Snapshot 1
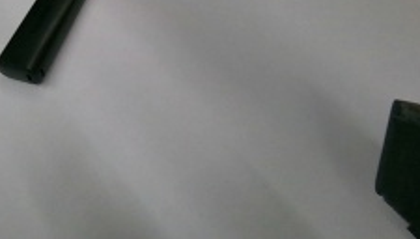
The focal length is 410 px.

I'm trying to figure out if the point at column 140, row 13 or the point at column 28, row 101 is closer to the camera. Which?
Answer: The point at column 28, row 101
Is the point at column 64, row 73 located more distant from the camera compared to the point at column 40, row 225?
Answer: Yes
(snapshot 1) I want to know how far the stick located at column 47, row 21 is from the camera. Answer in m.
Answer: 0.148 metres
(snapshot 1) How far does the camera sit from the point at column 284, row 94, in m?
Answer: 0.149 metres
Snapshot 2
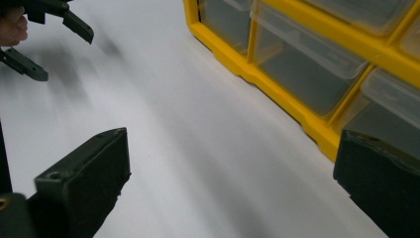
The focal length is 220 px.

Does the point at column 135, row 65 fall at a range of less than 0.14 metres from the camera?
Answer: No
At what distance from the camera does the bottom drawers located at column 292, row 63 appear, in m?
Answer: 0.219 metres
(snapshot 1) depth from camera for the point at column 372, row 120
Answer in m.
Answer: 0.147 metres
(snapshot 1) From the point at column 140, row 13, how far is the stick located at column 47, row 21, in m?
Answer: 0.038 metres
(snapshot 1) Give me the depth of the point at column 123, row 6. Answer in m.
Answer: 0.165 metres
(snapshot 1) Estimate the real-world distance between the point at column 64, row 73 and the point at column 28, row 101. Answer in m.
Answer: 0.017 metres
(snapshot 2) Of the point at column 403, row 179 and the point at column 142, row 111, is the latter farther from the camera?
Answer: Yes
